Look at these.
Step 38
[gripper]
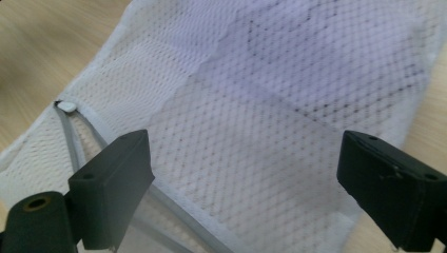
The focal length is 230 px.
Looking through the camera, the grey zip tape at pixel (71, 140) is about 8.4 inches away.
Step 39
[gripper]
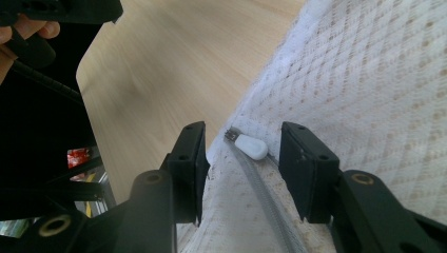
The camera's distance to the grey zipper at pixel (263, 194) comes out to 4.8 inches.
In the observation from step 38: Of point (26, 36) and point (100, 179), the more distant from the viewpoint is point (26, 36).
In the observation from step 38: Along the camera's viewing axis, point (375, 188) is 2.8 inches out.
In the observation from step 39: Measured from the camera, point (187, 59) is 7.5 inches away.
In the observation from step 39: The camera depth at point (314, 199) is 2.8 inches.
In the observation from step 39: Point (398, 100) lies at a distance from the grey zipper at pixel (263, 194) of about 2.9 inches.
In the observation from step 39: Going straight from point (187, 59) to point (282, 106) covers 3.9 inches.
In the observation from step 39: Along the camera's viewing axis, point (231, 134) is 5.5 inches out.
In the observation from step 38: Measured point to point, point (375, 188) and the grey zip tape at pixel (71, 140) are 9.3 inches apart.
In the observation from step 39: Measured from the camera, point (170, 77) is 7.8 inches away.
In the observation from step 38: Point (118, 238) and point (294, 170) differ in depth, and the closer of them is point (118, 238).
